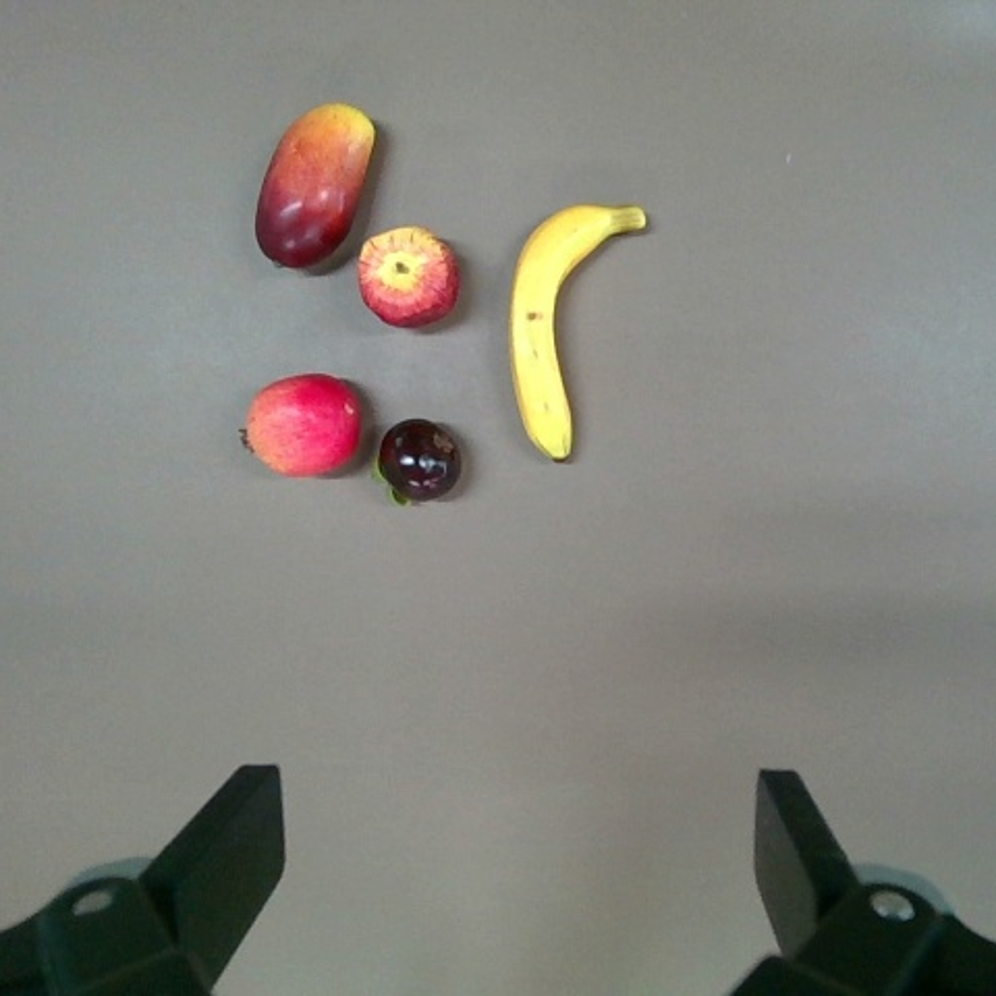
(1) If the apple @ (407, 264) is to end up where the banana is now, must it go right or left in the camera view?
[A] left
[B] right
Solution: [B] right
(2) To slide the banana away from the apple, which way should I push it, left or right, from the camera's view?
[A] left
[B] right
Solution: [B] right
